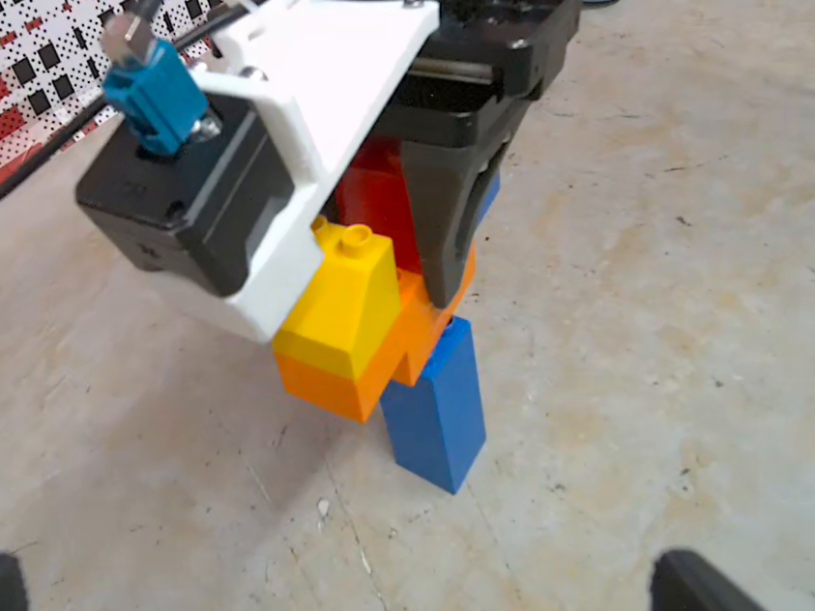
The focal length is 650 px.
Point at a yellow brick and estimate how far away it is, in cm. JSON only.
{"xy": [342, 317], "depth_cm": 18.6}
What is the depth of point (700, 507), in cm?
26.4
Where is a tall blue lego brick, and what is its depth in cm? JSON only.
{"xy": [432, 414], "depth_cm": 26.2}
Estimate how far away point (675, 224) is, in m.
0.382
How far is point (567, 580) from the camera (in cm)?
25.5
